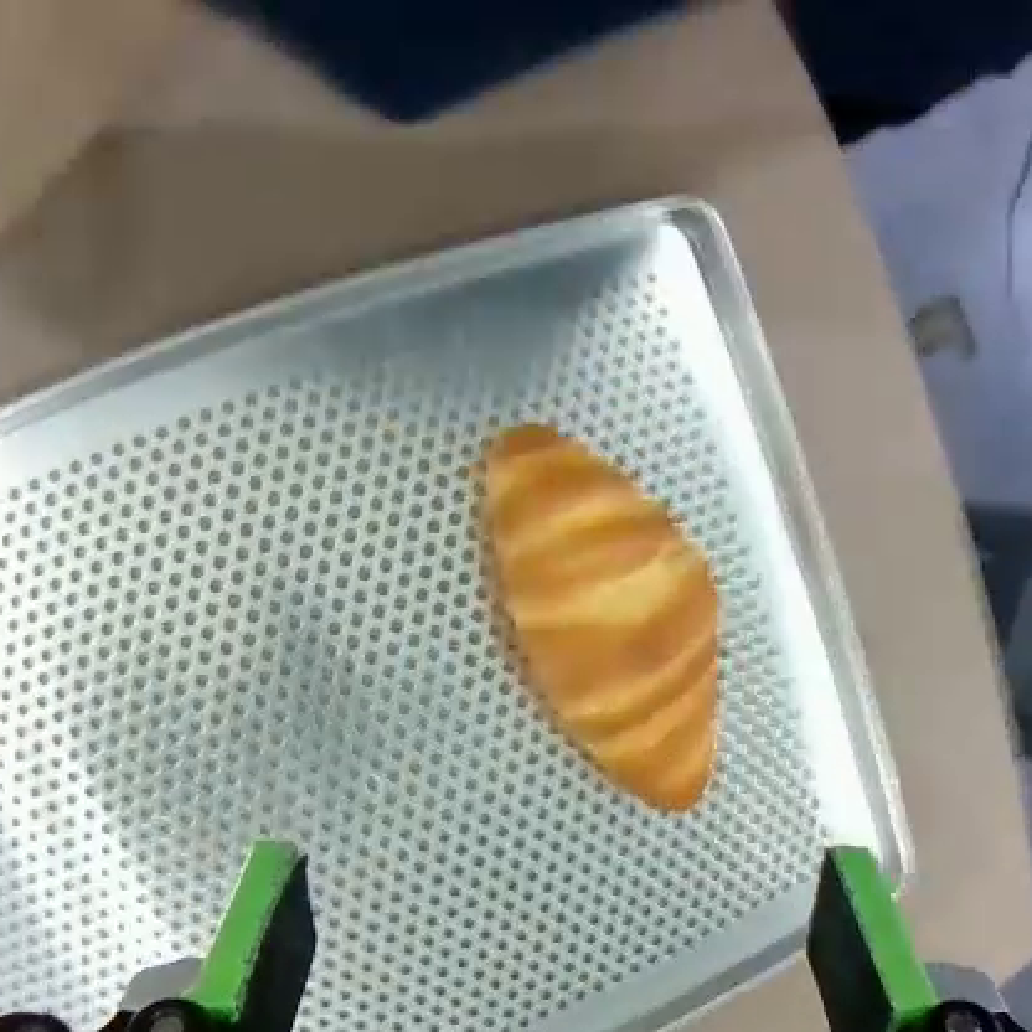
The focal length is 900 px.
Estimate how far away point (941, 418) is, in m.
1.45
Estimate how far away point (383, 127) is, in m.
0.30
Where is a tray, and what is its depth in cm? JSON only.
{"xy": [140, 643], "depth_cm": 28.0}
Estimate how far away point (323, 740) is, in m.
0.30
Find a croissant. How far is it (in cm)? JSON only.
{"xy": [604, 613], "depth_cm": 27.6}
